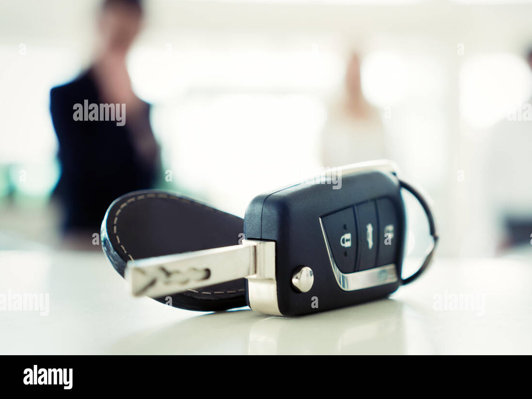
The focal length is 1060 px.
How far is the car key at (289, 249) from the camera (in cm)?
31.0
